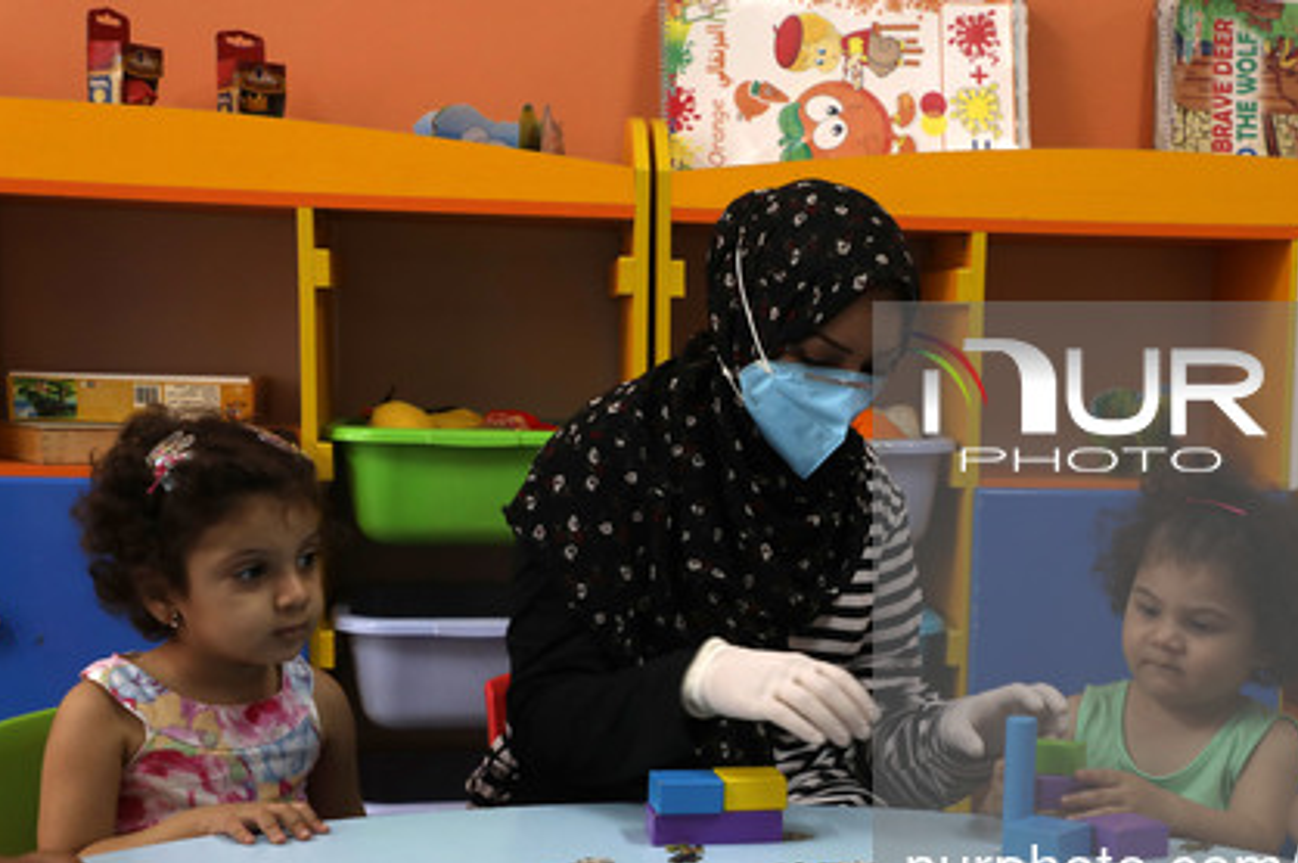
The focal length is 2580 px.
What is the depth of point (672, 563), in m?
2.07
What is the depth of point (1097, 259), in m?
3.38
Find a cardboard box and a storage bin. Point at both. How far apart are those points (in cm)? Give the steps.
Cardboard box: at (122, 395), depth ≈ 286.3 cm
Storage bin: at (436, 479), depth ≈ 284.8 cm
Offset in the image plane ≈ 36.4 cm
Depth offset = 286.3 - 284.8 = 1.5 cm
Distance = sqrt(offset in the image plane^2 + depth offset^2) = sqrt(36.4^2 + 1.5^2) = 36.4 cm
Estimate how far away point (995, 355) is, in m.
1.54
